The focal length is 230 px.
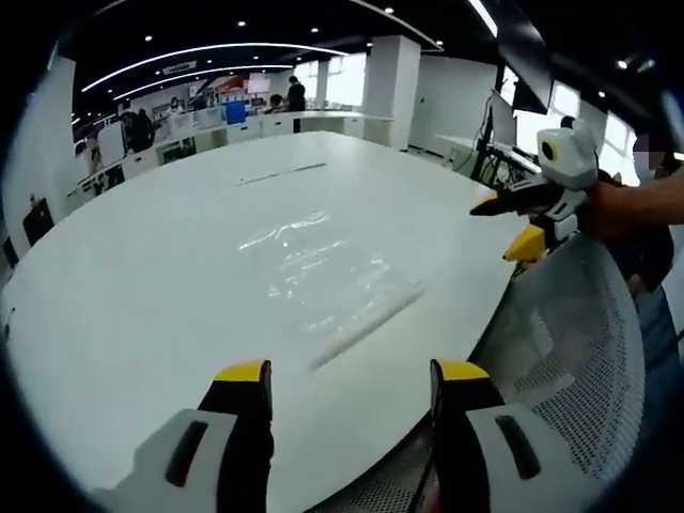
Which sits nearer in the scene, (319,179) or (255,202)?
(255,202)

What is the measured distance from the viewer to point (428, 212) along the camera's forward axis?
0.465 m

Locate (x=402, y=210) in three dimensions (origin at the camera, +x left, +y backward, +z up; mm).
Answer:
(-114, -457, 101)

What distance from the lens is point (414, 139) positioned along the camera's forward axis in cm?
434.4

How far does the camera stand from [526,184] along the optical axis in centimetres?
22.0

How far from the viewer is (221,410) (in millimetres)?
61

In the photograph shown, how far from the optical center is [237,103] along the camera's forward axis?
1.699 metres

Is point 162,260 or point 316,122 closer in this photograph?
point 162,260

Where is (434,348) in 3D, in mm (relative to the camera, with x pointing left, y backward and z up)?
(-93, -217, -97)

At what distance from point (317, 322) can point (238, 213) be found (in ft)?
0.942

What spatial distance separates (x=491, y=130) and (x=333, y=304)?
3.124ft

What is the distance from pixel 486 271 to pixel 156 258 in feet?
1.815

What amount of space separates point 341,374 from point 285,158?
70.4 centimetres

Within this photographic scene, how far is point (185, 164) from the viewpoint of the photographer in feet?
2.289

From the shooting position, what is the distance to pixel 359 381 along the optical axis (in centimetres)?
18.7

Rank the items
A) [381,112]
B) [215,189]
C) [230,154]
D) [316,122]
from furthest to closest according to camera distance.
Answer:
1. [381,112]
2. [316,122]
3. [230,154]
4. [215,189]

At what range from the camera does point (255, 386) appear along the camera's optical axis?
80 mm

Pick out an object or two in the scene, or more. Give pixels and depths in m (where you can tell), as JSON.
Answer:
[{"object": "table", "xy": [139, 277]}, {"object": "zip bag", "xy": [335, 289], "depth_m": 0.273}]
